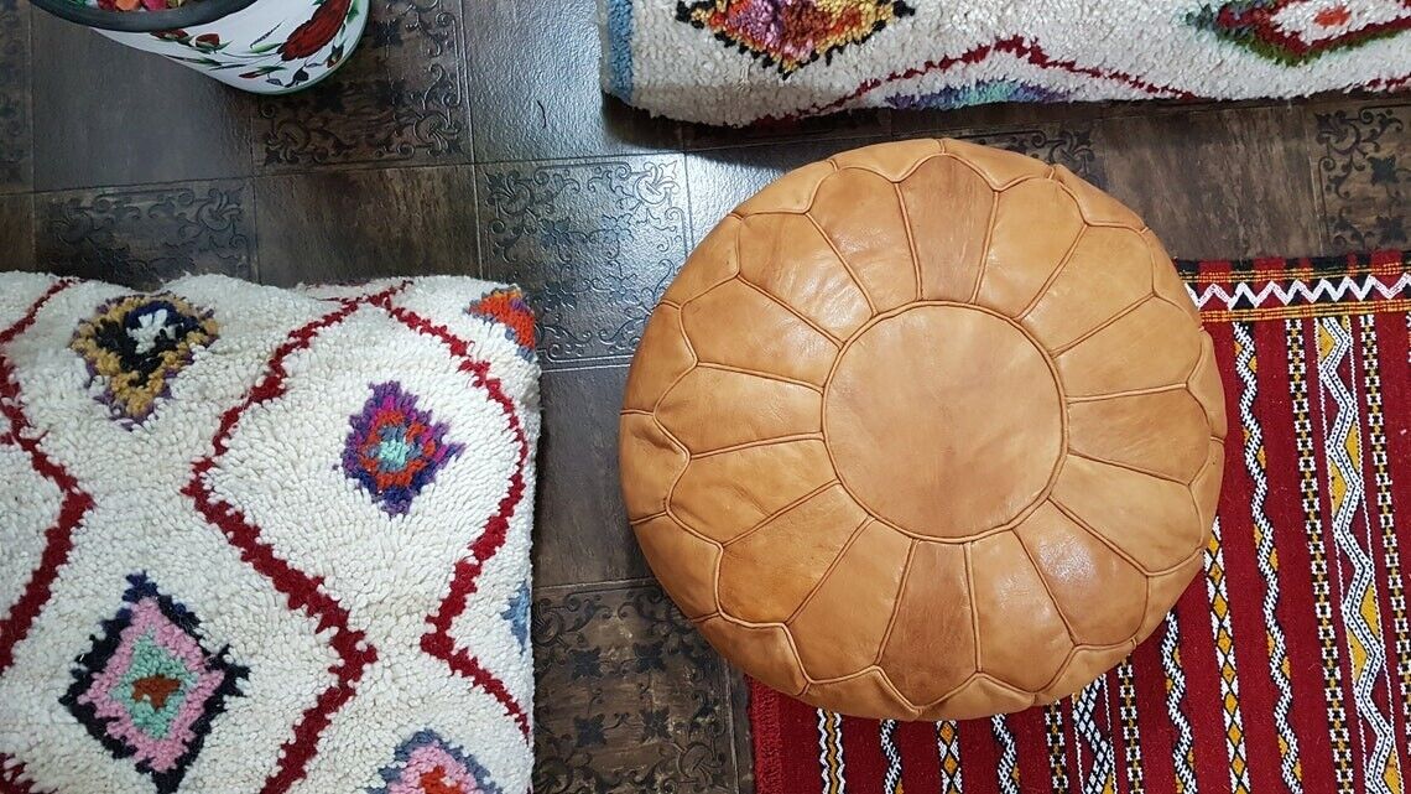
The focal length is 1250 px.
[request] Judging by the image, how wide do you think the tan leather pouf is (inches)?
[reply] Approx. 20.5 inches
